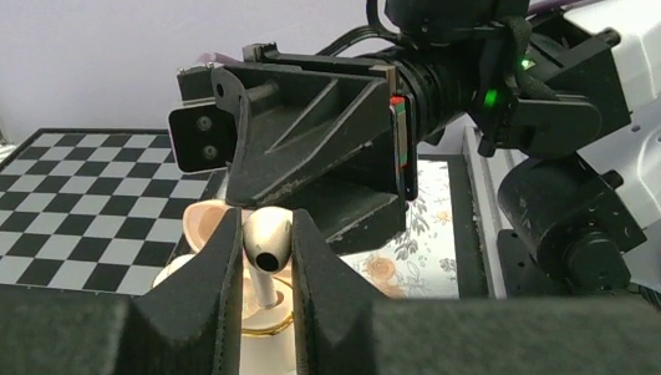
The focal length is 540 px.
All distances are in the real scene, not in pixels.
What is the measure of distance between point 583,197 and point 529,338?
35.9 centimetres

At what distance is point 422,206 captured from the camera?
60.2 cm

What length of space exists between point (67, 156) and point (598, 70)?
0.624 metres

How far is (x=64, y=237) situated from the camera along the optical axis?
0.544 metres

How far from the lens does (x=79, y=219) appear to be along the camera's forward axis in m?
0.566

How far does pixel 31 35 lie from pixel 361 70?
0.664 metres

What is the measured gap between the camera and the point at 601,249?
367 mm

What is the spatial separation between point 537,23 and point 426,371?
13.36 inches

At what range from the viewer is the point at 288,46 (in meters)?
0.676

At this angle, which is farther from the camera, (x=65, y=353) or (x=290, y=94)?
(x=290, y=94)

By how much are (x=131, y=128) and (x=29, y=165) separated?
143 mm

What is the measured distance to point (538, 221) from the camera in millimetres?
378

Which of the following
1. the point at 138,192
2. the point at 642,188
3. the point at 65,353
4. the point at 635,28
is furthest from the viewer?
the point at 138,192

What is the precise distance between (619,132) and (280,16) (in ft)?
1.378

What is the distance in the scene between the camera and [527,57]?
0.309 meters

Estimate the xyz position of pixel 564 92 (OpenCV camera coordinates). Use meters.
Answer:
(0.129, -0.053, 0.306)

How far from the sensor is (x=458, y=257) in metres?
0.537

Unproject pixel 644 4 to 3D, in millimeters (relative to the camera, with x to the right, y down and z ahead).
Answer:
(173, -102, 305)

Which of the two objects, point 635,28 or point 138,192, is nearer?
point 635,28

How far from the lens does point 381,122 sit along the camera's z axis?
0.211m

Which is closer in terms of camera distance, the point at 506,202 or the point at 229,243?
the point at 229,243

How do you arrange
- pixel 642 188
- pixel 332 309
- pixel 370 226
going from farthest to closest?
pixel 642 188 → pixel 370 226 → pixel 332 309

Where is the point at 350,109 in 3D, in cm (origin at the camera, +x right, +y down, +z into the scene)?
(0.7, -2.9, 19.7)
